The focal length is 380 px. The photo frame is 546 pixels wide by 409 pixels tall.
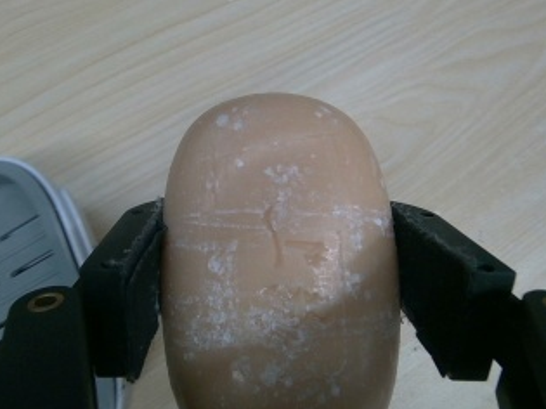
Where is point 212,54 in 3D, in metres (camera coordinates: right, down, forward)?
(-0.037, -0.090, 0.222)

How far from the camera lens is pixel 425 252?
3.30 inches

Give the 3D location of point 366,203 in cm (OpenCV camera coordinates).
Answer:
(2.0, 0.0, 8.5)

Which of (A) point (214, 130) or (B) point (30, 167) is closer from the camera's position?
(A) point (214, 130)

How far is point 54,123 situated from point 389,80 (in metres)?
0.196

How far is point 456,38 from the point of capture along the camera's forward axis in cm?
24.6

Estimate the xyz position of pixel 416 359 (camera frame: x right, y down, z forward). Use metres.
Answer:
(0.069, 0.075, 0.187)

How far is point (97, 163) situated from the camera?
19.6 cm

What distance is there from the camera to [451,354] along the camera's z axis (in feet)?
0.247

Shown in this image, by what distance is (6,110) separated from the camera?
198mm

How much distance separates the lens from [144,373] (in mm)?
171

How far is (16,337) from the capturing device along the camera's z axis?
0.055 m

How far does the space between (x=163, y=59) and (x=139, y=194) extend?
8.4cm

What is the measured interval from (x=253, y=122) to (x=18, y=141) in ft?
0.571

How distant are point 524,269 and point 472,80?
0.375ft

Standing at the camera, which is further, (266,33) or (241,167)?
(266,33)

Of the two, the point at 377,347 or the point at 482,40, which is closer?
the point at 377,347

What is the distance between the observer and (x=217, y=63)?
0.221 meters

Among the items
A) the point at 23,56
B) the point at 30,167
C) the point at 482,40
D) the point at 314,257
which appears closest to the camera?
the point at 314,257

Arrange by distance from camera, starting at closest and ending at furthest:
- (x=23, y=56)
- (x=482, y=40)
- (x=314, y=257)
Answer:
(x=314, y=257)
(x=23, y=56)
(x=482, y=40)

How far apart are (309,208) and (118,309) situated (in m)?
0.042

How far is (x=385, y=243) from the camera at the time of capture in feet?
0.281

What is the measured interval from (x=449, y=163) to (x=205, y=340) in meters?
0.191
